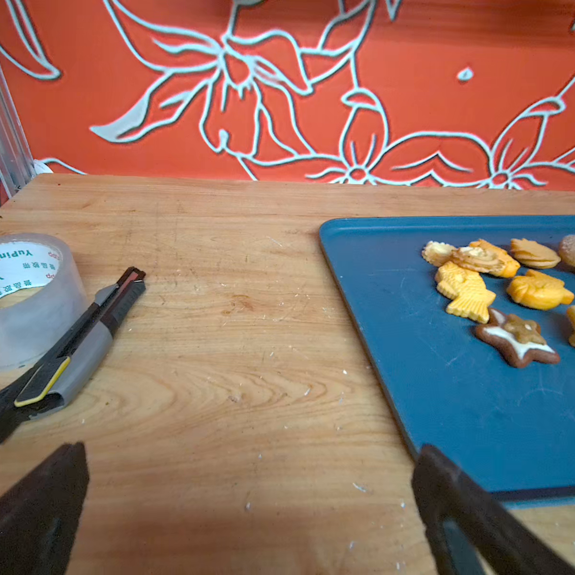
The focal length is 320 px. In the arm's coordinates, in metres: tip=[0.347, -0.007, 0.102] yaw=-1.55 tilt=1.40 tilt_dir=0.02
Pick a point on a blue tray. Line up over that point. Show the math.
Blue tray: at (569, 430)
Spot straight below the gripper: (245, 559)
Error right in the image ≈ 0.196 m
Error up in the image ≈ 0.060 m
Image right, in the arm's axes = (cos(yaw), sin(yaw)) = (cos(-1.55), sin(-1.55)) = (0.021, -1.000)
Image up, in the arm's axes = (-sin(yaw), cos(yaw)) = (1.000, 0.021)
Move = error right × image right + error up × image up = 0.196 × (0.021, -1.000) + 0.060 × (1.000, 0.021) = (0.064, -0.195) m
Target = tip + move = (0.347, -0.007) + (0.064, -0.195) = (0.411, -0.202) m
Distance to move = √(0.064² + (-0.195)²) = 0.205 m
Lined up to begin with (within 0.02 m)? 0.205 ≥ 0.02, so no
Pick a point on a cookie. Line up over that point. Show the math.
Cookie: at (511, 334)
Spot straight below the gripper: (245, 559)
Error right in the image ≈ 0.193 m
Error up in the image ≈ 0.120 m
Image right, in the arm's axes = (cos(yaw), sin(yaw)) = (cos(-1.55), sin(-1.55)) = (0.021, -1.000)
Image up, in the arm's axes = (-sin(yaw), cos(yaw)) = (1.000, 0.021)
Move = error right × image right + error up × image up = 0.193 × (0.021, -1.000) + 0.120 × (1.000, 0.021) = (0.124, -0.190) m
Target = tip + move = (0.347, -0.007) + (0.124, -0.190) = (0.471, -0.197) m
Distance to move = √(0.124² + (-0.190)²) = 0.227 m
Lined up to begin with (within 0.02 m)? 0.227 ≥ 0.02, so no
